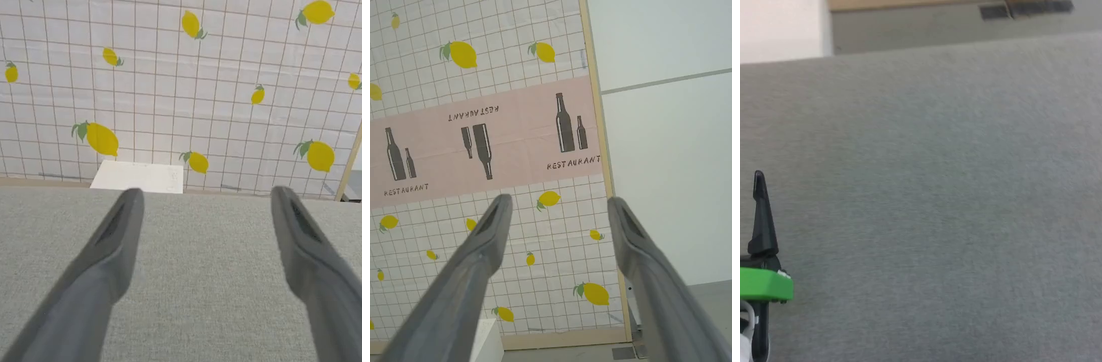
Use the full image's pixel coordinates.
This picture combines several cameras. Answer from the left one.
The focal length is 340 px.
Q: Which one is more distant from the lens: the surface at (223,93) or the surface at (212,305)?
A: the surface at (223,93)
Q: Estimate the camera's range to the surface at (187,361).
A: approx. 22.0 cm
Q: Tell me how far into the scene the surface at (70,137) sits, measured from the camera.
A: approx. 88.9 cm
